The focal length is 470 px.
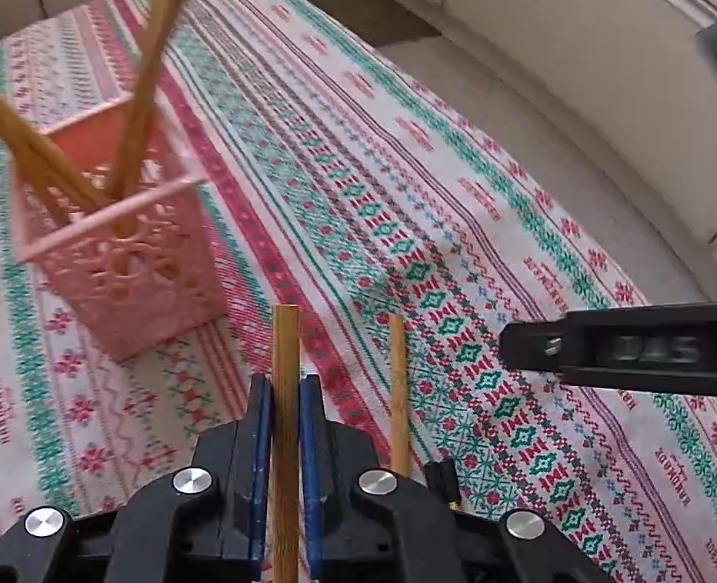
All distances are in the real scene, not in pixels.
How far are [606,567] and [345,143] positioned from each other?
0.315 m

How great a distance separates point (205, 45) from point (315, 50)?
0.104 meters

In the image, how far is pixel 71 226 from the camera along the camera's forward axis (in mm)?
145

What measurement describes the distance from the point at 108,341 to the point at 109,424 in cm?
4.3

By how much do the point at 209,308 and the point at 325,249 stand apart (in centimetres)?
7.7

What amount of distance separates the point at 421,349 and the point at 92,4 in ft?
1.723

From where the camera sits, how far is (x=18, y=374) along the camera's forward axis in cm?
21.3

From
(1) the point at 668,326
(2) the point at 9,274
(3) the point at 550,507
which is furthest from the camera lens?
(2) the point at 9,274

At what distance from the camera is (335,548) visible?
6.4 centimetres

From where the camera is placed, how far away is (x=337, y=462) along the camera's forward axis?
0.277 feet

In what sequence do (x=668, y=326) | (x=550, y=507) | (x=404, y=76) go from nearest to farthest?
(x=668, y=326)
(x=550, y=507)
(x=404, y=76)

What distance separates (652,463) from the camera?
0.725ft

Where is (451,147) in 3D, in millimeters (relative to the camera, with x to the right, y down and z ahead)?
(70, -104, 332)

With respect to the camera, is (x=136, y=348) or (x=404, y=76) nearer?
(x=136, y=348)

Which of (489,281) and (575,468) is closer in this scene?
(575,468)

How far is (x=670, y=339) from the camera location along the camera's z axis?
0.102m

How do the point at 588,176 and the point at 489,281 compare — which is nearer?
the point at 489,281

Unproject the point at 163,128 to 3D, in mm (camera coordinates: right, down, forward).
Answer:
(-81, -69, 179)

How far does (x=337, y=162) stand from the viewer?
315 millimetres

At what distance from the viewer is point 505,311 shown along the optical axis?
26.4 centimetres

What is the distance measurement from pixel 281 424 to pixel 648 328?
0.318ft

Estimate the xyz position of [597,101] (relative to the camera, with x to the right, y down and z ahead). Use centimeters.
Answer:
(44.3, -33.1, 72.9)

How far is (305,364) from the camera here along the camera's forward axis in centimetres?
23.8
